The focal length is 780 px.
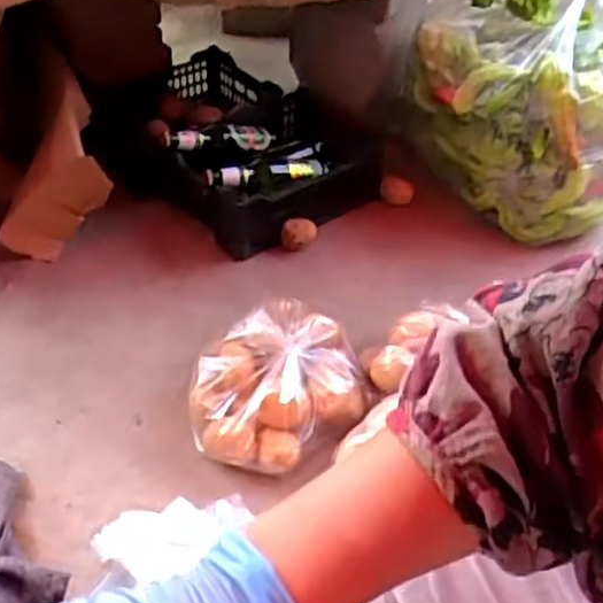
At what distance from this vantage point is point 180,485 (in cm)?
96.8

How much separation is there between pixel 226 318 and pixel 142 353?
0.130 metres

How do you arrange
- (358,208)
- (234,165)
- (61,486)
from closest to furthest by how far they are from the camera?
1. (61,486)
2. (234,165)
3. (358,208)

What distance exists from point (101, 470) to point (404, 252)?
0.591 m

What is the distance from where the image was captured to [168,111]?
4.420 ft

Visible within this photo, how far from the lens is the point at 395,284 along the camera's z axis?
4.118ft

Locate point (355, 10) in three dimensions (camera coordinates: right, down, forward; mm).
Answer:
(80, -429, 1126)

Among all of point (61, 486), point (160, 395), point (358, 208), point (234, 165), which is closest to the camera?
point (61, 486)

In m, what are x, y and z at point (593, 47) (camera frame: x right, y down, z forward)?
(0.440, -0.383, 1.149)

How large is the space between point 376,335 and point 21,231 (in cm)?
56.5

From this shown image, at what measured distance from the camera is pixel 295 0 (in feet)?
3.588

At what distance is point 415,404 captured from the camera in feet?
1.222

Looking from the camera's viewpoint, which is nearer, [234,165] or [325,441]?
[325,441]

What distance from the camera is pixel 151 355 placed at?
1.110 meters

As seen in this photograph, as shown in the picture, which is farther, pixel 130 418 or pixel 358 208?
pixel 358 208

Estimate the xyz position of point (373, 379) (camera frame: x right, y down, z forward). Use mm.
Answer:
(97, 104, 1046)

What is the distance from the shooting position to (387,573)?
343 mm

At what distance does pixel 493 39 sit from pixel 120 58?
59.9cm

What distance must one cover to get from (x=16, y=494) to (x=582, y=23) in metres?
1.041

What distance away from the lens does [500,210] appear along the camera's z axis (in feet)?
4.113

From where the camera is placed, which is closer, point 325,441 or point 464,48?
point 325,441

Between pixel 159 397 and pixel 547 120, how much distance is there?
0.697 metres

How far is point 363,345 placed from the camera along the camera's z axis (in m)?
1.090
